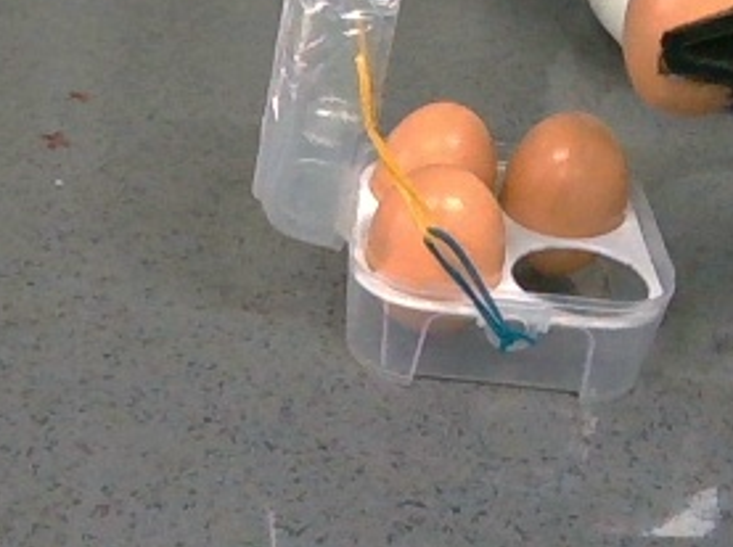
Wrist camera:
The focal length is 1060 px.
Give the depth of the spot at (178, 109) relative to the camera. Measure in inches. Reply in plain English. I'd estimate 19.2 inches.
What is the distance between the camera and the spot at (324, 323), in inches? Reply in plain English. The spot at (324, 323) sits about 13.9 inches away.
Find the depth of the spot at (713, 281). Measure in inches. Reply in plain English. Close to 15.9 inches.
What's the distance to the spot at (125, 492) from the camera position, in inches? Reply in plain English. It's 11.0 inches away.
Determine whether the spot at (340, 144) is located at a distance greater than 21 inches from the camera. no
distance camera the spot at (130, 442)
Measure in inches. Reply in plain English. I'd estimate 11.7 inches.
